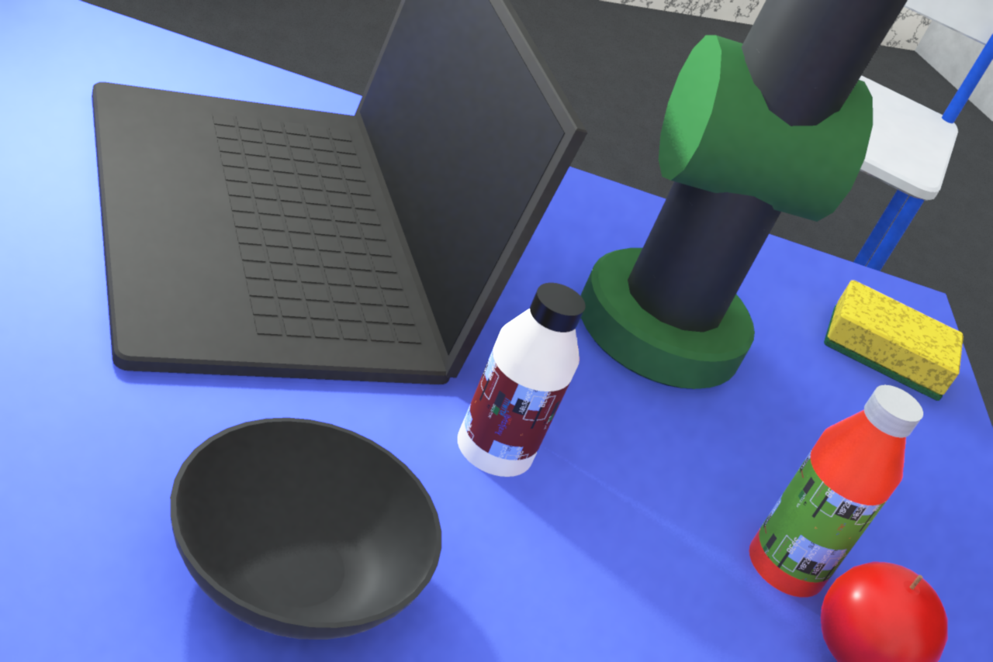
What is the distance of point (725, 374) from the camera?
2.999 feet

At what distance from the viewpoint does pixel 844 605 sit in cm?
71.5

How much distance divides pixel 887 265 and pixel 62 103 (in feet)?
8.21

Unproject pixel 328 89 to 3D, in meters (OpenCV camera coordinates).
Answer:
(-0.147, -0.212, 1.086)

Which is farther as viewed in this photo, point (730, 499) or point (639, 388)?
point (639, 388)

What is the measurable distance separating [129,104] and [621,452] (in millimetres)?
459

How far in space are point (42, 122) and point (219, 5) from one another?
2.23m

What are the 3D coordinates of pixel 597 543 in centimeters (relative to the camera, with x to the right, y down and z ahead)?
(6.2, 13.0, 75.6)

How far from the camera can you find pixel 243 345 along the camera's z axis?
2.543 ft

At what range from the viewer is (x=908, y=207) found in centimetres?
238.0

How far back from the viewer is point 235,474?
0.68 metres

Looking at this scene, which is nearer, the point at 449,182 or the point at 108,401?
the point at 108,401

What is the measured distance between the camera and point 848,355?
1014 mm

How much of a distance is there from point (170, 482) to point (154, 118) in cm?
36.1

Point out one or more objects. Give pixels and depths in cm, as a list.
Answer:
- laptop [333,208]: 92.2 cm
- bowl [304,527]: 68.7 cm

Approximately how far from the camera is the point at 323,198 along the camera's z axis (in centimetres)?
92.8

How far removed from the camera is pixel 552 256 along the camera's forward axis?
992mm

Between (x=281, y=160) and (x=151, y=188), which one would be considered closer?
(x=151, y=188)
